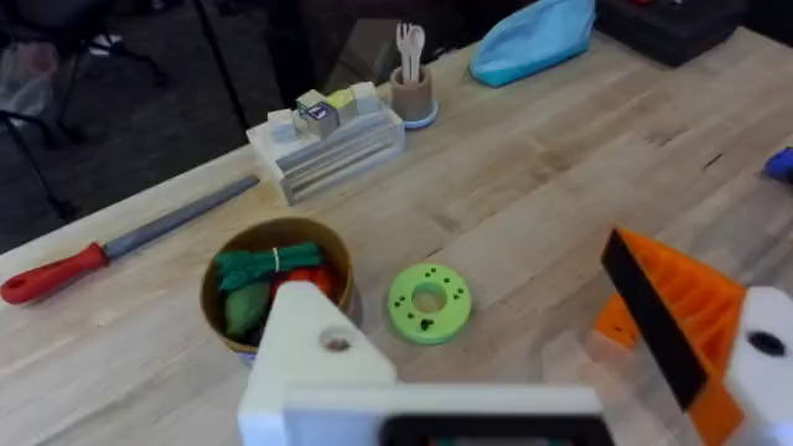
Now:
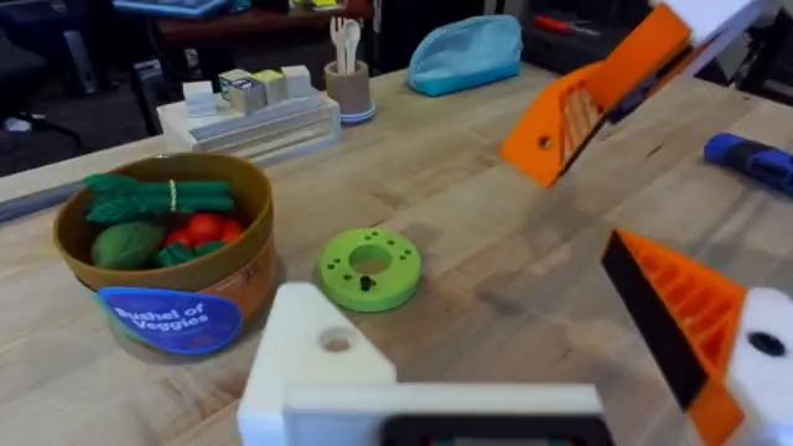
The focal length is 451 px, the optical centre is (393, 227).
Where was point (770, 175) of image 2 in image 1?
out of view
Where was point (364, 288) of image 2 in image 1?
[424, 327]
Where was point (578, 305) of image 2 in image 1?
[602, 343]
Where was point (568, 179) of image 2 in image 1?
[616, 197]
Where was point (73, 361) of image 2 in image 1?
[217, 374]
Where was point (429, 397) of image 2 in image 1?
on the gripper
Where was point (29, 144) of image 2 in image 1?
[111, 69]
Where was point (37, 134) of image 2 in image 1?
[116, 57]
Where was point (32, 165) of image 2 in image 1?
[118, 92]
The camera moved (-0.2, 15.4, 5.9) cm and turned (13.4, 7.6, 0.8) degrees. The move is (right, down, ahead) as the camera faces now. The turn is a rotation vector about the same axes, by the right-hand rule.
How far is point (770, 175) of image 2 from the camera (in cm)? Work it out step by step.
Match in image 1: out of view, so can't triangulate
Depth ≈ 52.6 cm
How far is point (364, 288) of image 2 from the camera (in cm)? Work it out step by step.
Match in image 1: (424, 327)
Lens distortion: small
Without the rotation = (424, 327) rotated by (-13.4, -7.6, -0.8) degrees = (366, 446)
Parallax in y = 446 − 288 = 158 px
Pixels from centre = 446 − 227 = 219 px
Depth = (focal length × move down − pixels from centre × move ahead) / parallax = (451 × 15.4 − 219 × 5.9) / 158 = (6945.4 − 1292.1) / 158 = 5653.3 / 158 = 35.8 cm
